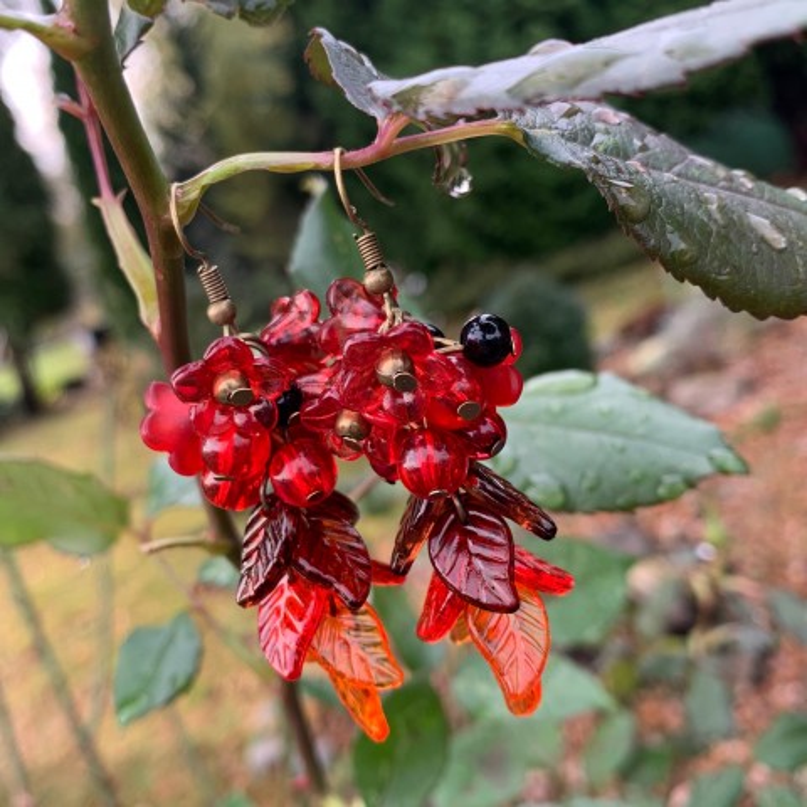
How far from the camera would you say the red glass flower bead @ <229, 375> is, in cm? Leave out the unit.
13.7

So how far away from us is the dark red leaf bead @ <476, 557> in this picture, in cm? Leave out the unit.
13.8

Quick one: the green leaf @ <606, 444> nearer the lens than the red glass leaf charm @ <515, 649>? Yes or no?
No.

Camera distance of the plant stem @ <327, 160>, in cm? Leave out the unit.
13.5

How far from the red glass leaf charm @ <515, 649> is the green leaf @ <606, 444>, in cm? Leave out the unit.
6.5

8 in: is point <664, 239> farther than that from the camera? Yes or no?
No.

